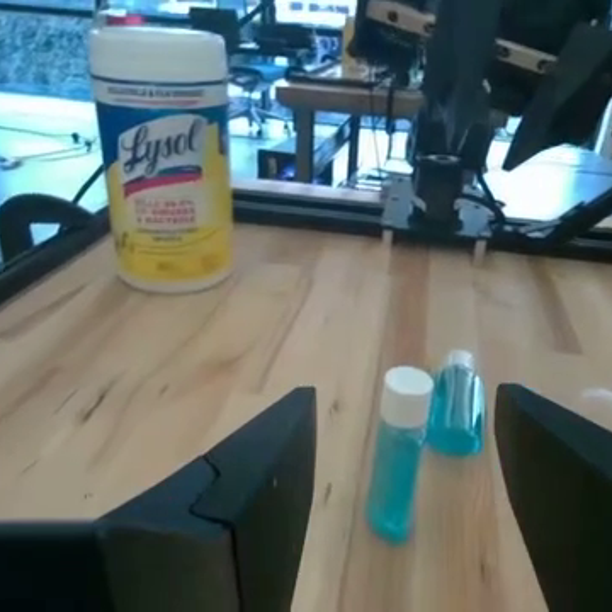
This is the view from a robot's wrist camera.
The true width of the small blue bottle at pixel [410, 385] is 2.1 cm.
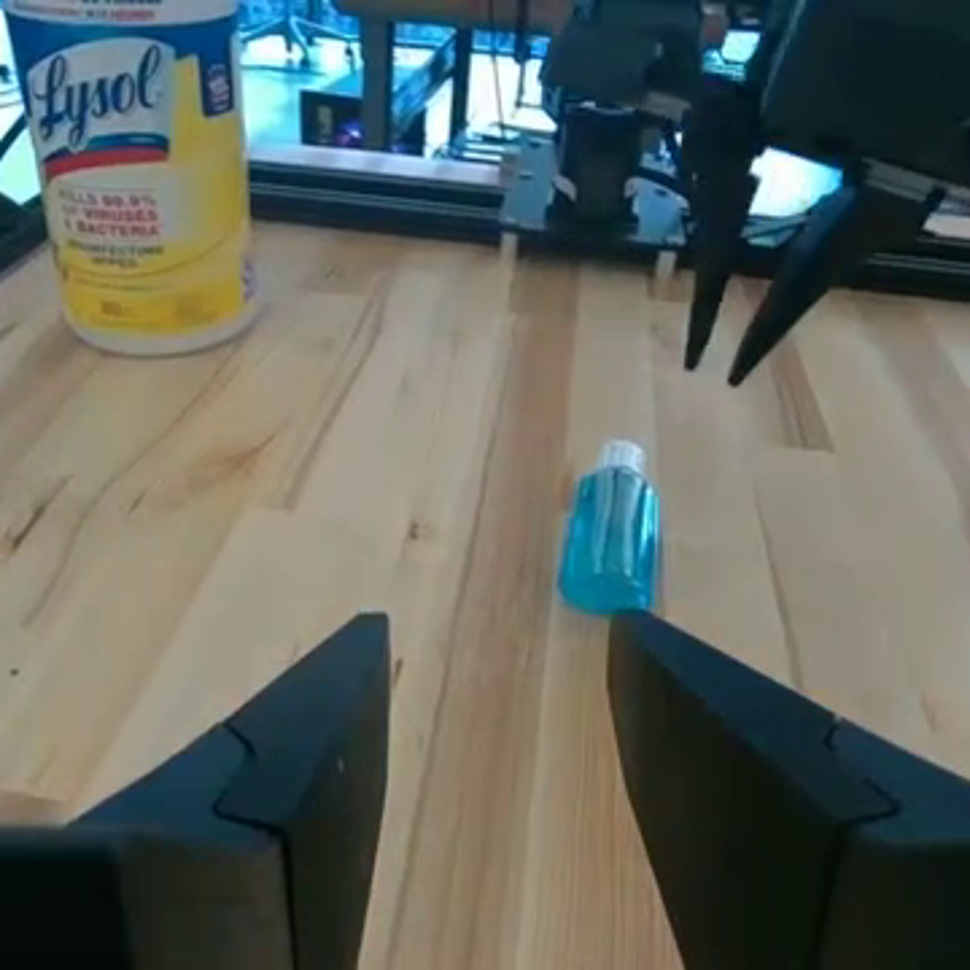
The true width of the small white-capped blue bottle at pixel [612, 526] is 3.5 cm.
